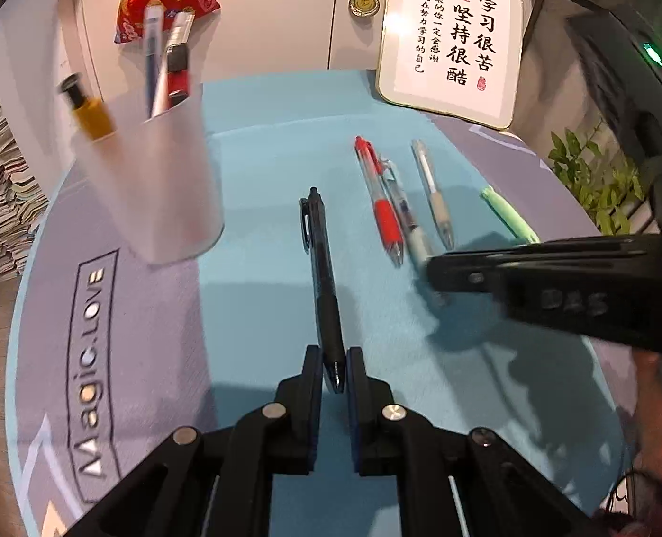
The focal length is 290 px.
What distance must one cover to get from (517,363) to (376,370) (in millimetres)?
90

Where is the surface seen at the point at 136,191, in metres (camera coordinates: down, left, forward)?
(-0.038, 0.093, 0.113)

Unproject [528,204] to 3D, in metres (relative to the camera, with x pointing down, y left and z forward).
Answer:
(-0.066, -0.191, 0.232)

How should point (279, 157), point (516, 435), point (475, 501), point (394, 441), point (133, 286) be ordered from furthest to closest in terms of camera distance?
1. point (279, 157)
2. point (133, 286)
3. point (516, 435)
4. point (394, 441)
5. point (475, 501)

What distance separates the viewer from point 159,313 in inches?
5.67

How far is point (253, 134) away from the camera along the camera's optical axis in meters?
0.25

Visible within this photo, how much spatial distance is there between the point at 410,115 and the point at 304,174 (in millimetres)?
174

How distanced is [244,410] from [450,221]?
0.598 feet

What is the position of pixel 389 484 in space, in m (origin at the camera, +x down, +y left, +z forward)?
(0.099, -0.026, 0.104)

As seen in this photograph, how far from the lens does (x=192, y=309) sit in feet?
0.49

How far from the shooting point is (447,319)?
15.6 cm

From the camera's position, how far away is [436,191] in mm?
212

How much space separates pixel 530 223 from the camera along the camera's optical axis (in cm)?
21.6

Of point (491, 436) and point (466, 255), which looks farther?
point (466, 255)

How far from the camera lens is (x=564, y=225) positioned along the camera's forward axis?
0.22 meters

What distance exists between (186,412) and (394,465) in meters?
0.10

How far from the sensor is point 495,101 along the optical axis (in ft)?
0.97

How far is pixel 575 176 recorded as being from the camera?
40.7cm

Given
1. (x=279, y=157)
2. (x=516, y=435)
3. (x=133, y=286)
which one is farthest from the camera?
(x=279, y=157)

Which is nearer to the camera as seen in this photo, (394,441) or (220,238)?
(394,441)

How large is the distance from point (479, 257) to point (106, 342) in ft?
0.68

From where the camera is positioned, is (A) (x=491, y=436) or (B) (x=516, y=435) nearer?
(A) (x=491, y=436)

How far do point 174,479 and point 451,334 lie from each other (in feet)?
0.49
